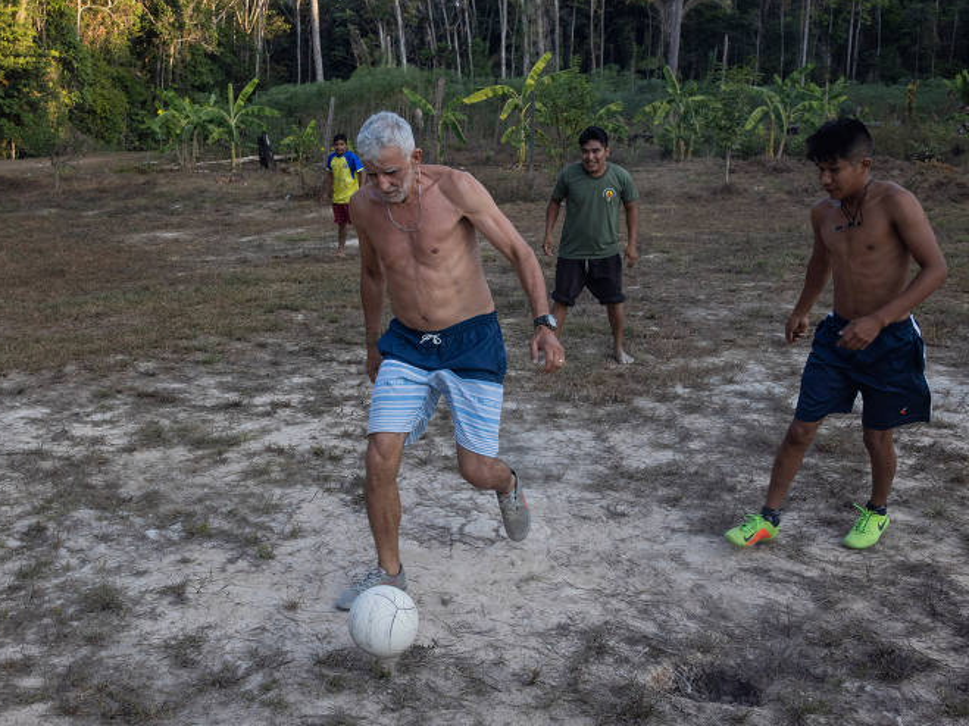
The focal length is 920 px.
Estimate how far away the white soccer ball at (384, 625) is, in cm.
338.1
